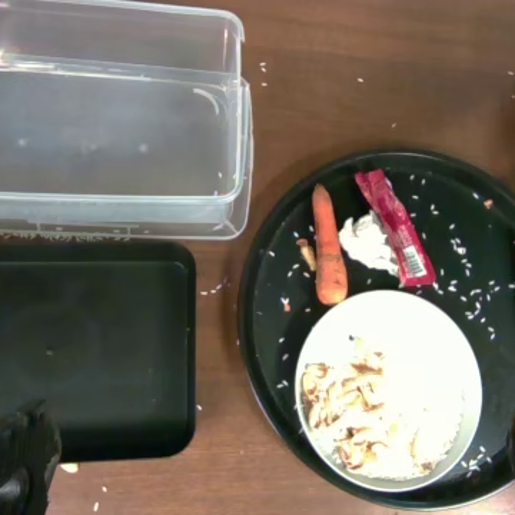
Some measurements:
The separation between the fingertips and the carrot at (332, 269) measures 364 mm.
